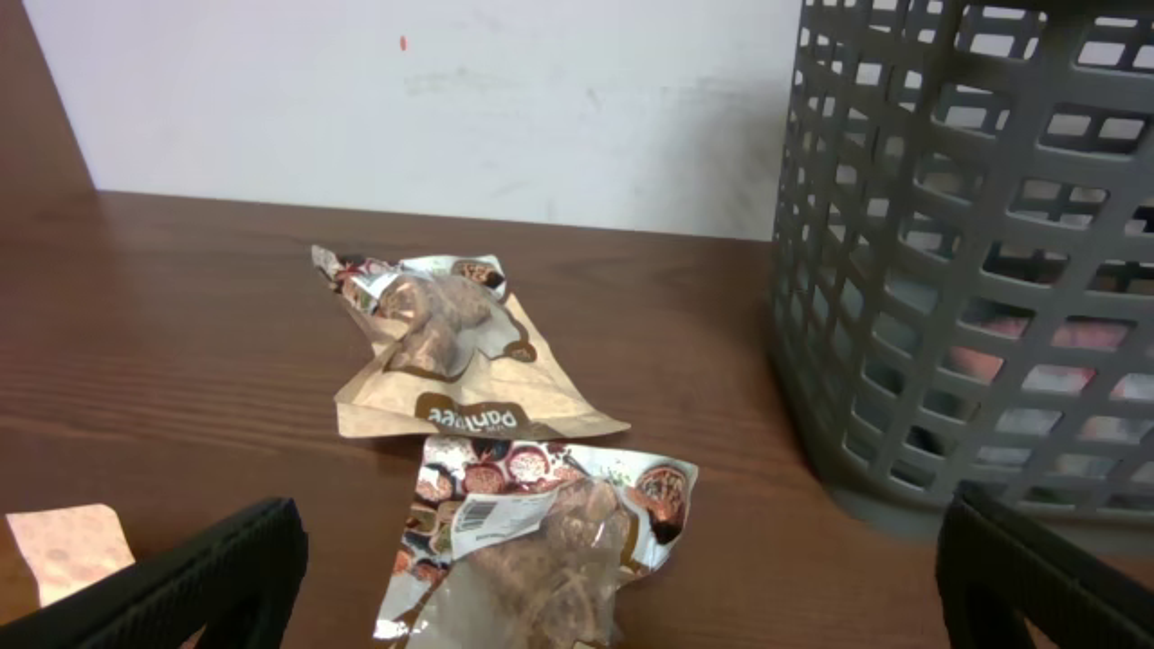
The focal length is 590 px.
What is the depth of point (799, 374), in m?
0.355
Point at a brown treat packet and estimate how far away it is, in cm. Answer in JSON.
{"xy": [547, 521], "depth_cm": 24.7}
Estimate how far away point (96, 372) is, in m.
0.376
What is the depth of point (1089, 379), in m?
0.221
